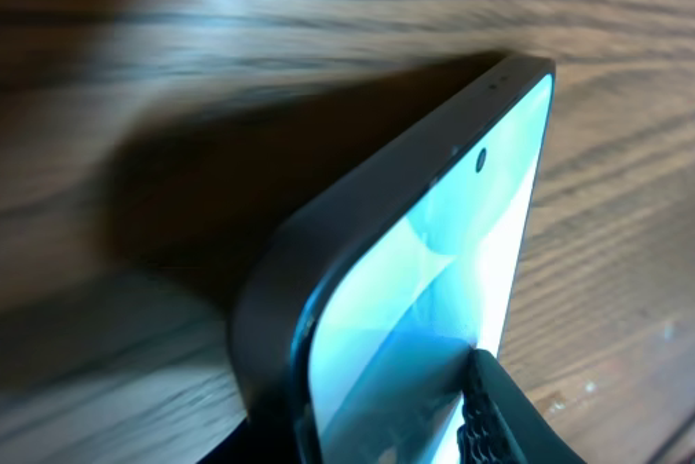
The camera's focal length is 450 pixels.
The phone is how far from the camera, in inches? Return JSON.
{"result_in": 2.3}
